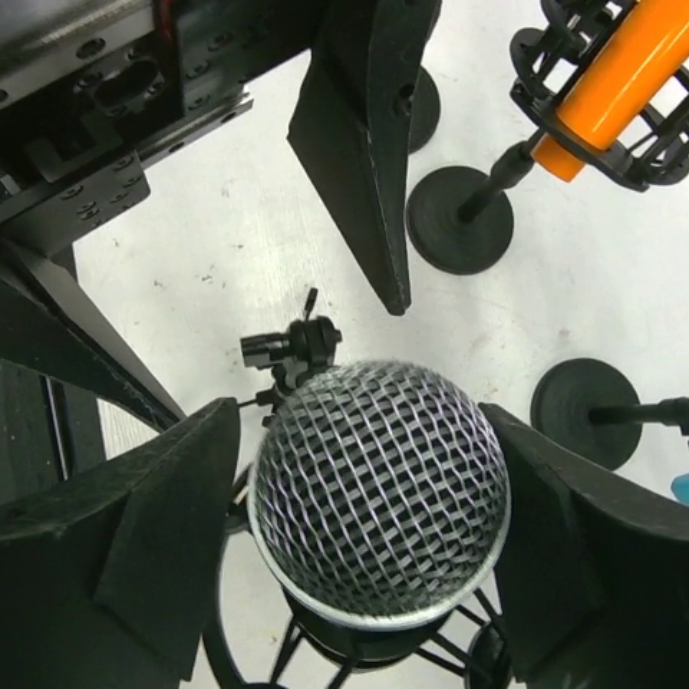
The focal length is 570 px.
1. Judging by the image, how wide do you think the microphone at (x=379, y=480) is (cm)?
approx. 5.2 cm
